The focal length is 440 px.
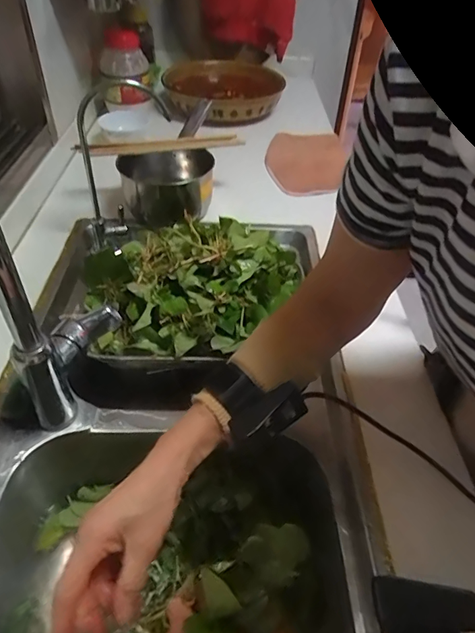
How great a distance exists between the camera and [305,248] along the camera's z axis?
765 mm

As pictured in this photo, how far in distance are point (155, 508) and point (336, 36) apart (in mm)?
1504

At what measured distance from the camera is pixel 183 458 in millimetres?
401

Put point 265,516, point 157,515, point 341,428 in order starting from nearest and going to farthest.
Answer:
1. point 157,515
2. point 341,428
3. point 265,516

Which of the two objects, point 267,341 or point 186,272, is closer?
point 267,341

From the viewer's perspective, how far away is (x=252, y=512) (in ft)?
1.776

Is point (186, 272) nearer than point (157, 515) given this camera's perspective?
No

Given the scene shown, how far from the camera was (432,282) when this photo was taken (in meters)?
0.322

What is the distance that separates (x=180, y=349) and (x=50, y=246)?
37.8 cm

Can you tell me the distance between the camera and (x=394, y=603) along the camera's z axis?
30.9cm

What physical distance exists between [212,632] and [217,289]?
395 millimetres

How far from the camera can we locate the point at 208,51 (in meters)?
1.319

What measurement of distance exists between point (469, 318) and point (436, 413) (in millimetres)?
350

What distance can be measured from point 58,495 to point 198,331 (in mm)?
263

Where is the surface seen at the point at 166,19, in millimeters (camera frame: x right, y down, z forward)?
(-218, -905, 1298)

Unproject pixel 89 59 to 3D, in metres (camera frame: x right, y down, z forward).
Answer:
(-0.384, -0.665, 1.114)

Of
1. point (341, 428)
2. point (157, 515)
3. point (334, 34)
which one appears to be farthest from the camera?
point (334, 34)

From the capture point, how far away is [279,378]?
41.5cm

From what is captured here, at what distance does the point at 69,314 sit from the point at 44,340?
202 millimetres

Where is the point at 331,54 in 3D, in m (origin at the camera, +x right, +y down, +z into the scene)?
(0.306, -0.856, 1.388)

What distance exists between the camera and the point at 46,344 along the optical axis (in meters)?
0.451

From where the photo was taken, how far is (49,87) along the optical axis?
82.5cm
